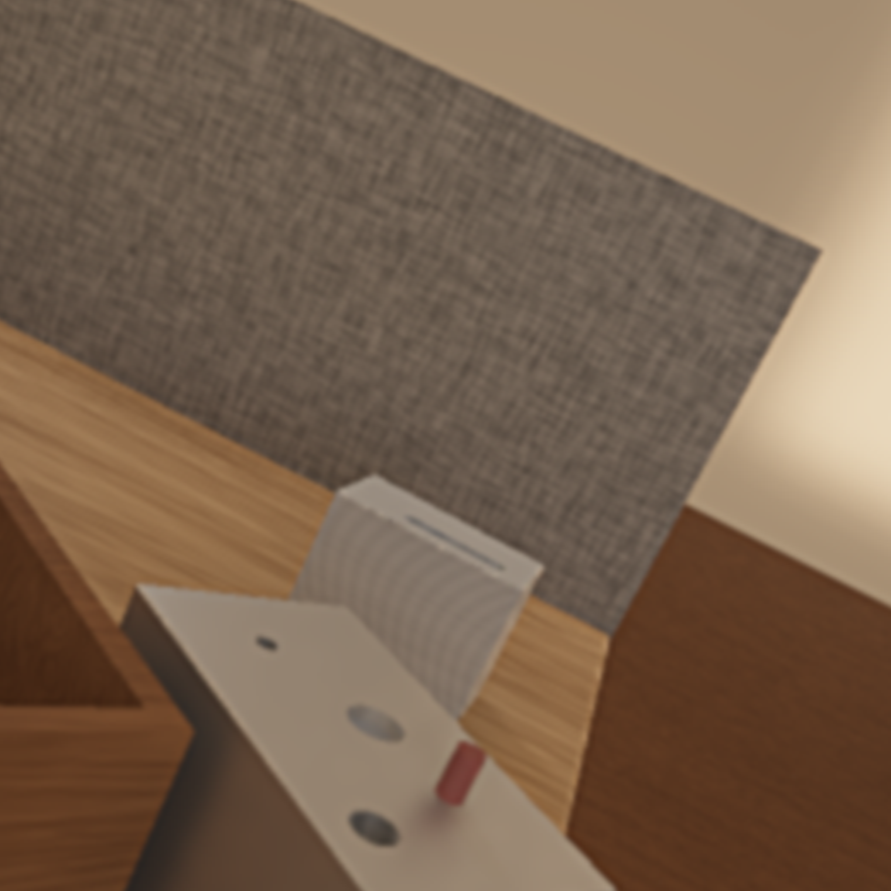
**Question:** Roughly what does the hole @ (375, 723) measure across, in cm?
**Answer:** ~1.2 cm

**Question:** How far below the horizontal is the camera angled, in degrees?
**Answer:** ~12 deg

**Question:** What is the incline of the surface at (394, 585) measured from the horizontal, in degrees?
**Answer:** ~90 deg

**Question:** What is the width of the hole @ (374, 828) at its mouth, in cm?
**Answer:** ~0.9 cm

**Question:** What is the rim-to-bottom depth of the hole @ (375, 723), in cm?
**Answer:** ~0.3 cm

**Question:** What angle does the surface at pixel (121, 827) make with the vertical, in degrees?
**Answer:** ~0 deg

